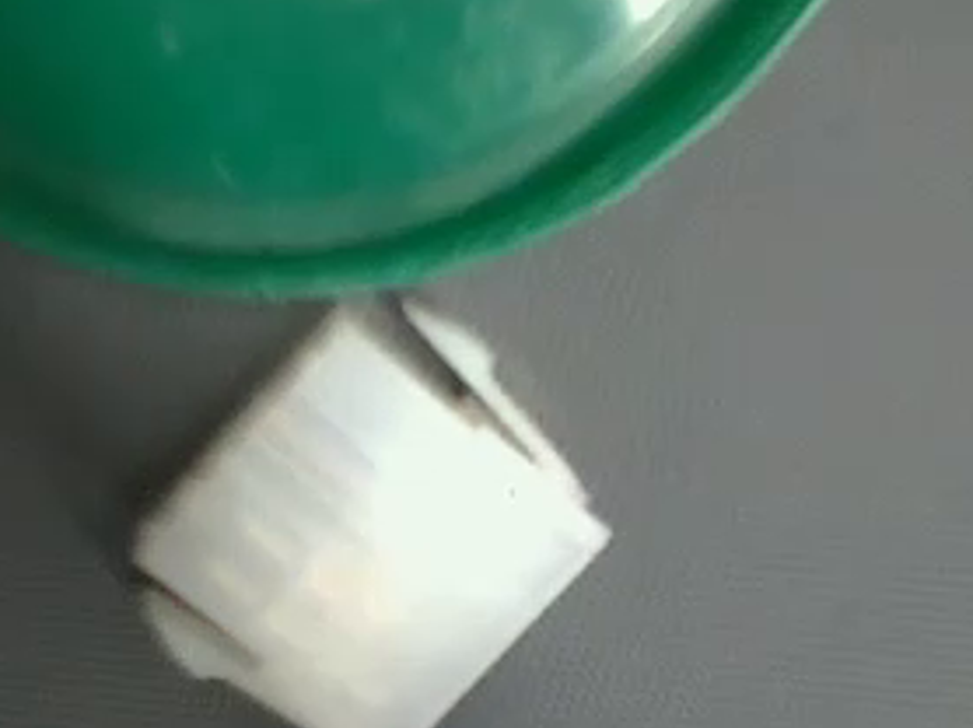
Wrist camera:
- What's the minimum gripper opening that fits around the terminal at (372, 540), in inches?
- 1 in
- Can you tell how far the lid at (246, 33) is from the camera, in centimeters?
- 14 cm
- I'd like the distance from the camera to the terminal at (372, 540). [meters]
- 0.15 m
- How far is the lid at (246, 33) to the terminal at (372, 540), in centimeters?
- 4 cm
